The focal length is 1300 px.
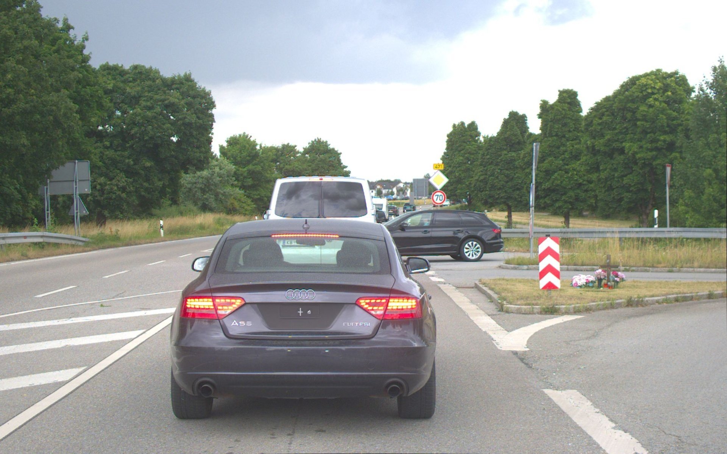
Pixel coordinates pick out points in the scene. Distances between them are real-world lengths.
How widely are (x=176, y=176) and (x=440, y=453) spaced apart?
71297 millimetres

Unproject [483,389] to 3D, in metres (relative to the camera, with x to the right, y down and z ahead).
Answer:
(1.01, 1.37, 10.67)

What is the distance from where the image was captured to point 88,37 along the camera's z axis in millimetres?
60090

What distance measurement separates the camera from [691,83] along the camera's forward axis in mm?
71479

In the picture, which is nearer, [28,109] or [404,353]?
[404,353]

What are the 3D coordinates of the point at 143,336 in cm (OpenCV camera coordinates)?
(-247, 129, 1475)

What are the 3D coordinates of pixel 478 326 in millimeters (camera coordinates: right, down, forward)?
(1471, 1288, 16207)

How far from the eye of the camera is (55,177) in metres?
46.9

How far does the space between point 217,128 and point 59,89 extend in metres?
33.5

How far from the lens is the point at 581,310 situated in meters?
17.8

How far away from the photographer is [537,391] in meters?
10.5

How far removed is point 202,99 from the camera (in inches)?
3094

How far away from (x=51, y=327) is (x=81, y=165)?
1472 inches

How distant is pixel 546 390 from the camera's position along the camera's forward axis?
10.6 m

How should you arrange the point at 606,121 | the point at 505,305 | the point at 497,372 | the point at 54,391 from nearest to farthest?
the point at 54,391 < the point at 497,372 < the point at 505,305 < the point at 606,121

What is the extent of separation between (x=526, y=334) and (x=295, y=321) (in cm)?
746

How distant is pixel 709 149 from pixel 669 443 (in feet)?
189

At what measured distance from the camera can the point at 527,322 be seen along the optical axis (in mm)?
16783

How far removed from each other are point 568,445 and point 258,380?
6.58ft

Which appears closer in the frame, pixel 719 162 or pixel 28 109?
pixel 28 109

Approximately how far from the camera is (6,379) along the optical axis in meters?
11.2

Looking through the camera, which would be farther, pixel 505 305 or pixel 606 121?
pixel 606 121

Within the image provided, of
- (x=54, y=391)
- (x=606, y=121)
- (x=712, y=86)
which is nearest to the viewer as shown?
(x=54, y=391)
